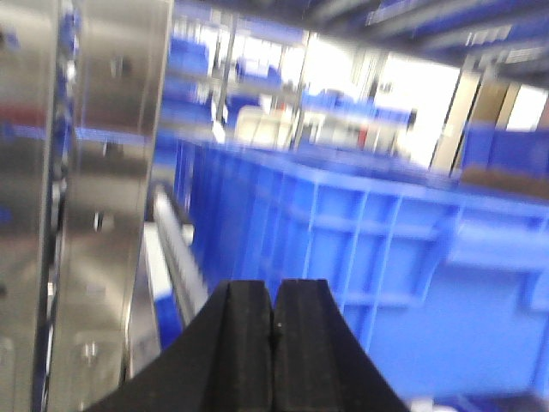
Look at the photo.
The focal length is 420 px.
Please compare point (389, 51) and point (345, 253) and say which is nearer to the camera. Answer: Point (345, 253), by the look of it.
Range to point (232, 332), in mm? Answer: It's about 89 mm away.
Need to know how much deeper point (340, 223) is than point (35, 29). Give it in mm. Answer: The gap is 57 mm.
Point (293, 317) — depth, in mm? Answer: The depth is 92 mm.
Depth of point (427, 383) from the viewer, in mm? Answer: Roughly 329 mm.
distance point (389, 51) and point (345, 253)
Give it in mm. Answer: It's about 916 mm.
